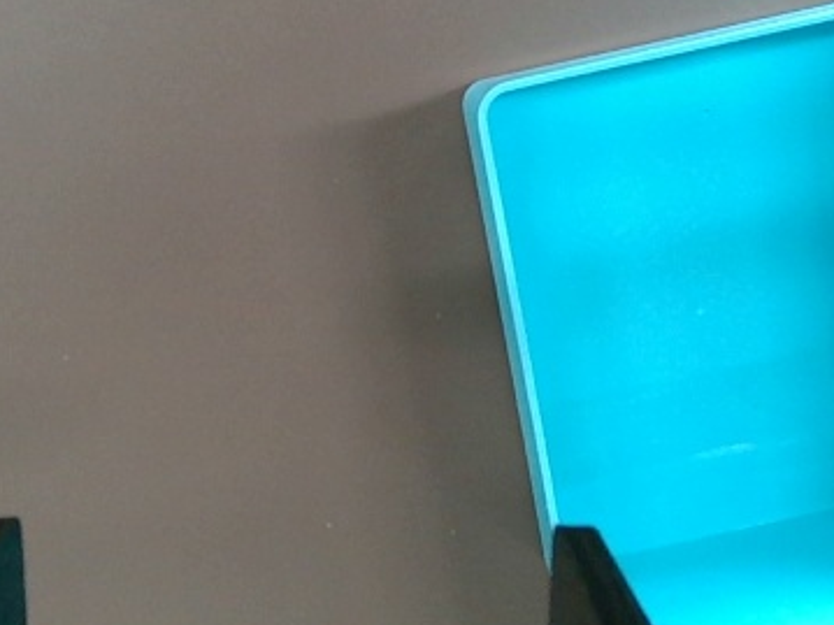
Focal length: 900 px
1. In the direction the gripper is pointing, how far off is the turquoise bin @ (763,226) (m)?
Around 0.342 metres to go.
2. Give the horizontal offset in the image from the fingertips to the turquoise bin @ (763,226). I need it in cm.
Something like 24.4 centimetres right.
